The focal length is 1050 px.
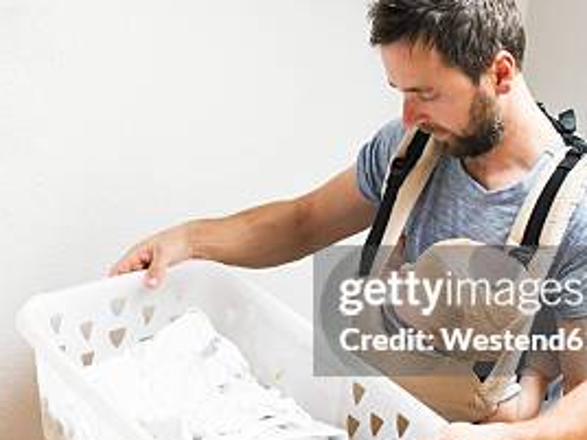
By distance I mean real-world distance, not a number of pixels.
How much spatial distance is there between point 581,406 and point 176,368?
18.5 inches

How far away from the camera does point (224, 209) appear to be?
1.76m

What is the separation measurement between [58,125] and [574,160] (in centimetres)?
68

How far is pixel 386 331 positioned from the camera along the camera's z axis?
150 centimetres

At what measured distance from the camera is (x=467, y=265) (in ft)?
4.58

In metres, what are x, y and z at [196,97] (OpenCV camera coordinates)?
(-0.15, -0.19, 1.62)

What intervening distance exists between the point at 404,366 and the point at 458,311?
0.13m

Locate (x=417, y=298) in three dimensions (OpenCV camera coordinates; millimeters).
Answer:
(165, 105, 1447)

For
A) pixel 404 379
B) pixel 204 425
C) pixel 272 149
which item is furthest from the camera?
pixel 272 149

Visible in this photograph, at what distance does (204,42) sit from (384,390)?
2.00 ft

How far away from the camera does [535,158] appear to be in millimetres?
1376

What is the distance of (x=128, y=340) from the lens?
1481mm

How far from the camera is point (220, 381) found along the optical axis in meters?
1.28

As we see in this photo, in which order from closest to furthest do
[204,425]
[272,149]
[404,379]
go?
[204,425], [404,379], [272,149]

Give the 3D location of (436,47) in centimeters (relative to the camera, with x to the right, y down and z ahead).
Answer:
(17, -21, 130)

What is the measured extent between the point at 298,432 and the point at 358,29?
34.6 inches

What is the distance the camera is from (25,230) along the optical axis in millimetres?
1441

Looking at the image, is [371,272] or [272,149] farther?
[272,149]

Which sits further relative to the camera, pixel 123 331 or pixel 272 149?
pixel 272 149

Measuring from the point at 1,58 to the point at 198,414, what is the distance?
0.52 meters

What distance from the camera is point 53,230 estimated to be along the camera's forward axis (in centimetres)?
148

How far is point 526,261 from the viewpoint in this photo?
1.31 metres

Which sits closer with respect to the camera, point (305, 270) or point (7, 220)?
point (7, 220)
